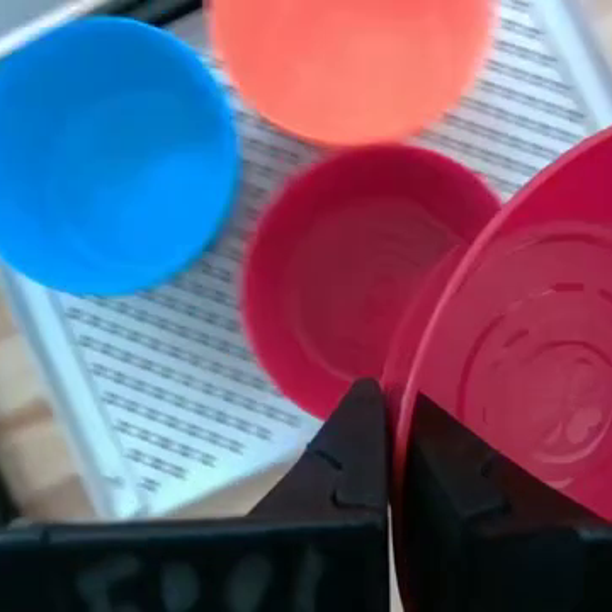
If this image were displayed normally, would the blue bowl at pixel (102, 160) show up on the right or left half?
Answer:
left
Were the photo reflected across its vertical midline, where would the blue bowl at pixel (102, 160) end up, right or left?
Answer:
right
